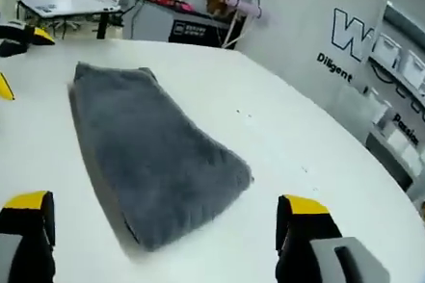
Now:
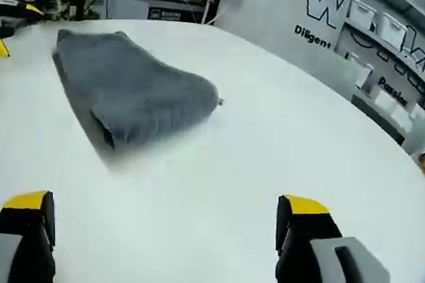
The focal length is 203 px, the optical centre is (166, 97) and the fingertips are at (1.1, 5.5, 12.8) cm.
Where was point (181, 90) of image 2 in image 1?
[212, 170]
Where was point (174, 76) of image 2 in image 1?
[205, 147]
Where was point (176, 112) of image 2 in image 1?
[205, 205]
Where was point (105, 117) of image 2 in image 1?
[127, 211]
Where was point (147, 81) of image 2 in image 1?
[175, 152]
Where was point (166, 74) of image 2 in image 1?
[195, 142]
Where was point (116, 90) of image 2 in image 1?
[139, 165]
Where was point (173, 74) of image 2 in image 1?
[204, 144]
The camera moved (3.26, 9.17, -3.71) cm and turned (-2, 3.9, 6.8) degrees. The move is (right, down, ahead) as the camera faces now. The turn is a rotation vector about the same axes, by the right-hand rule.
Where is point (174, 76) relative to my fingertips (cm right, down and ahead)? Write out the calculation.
Match in image 1: (205, 147)
Lens distortion: small
With the camera's turn undone = (205, 147) rotated by (2, -3.9, -6.8) degrees = (196, 135)
Parallax in y = 135 - 76 = 59 px
Pixels from centre = 135 - 97 = 38 px
Depth = (focal length * move down - pixels from centre * move ahead) / parallax = (203 * 9.17 - 38 * (-3.71)) / 59 = (1861.51 - (-140.98)) / 59 = 2002.49 / 59 = 33.9 cm
Right of the camera = (x - centre x) * depth / focal length = (174 - 166) * 33.9 / 203 = 1.3 cm
Down from the camera = (y - centre y) * depth / focal length = (76 - 97) * 33.9 / 203 = -3.5 cm
From the fingertips = (right, down, depth) - fingertips = (1.3, -3.5, 33.9) - (1.1, 5.5, 12.8) = (0.2, -9.0, 21.1) cm
Between the fingers? no
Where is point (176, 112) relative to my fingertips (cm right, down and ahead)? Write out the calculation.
Match in image 1: (205, 205)
Lens distortion: too large to triangulate
Depth ≈ 26.0 cm
Right of the camera = (x - centre x) * depth / focal length = (176 - 166) * 26.0 / 203 = 1.3 cm
Down from the camera = (y - centre y) * depth / focal length = (112 - 97) * 26.0 / 203 = 1.9 cm
From the fingertips = (right, down, depth) - fingertips = (1.3, 1.9, 26.0) - (1.1, 5.5, 12.8) = (0.2, -3.6, 13.2) cm
Between the fingers? no
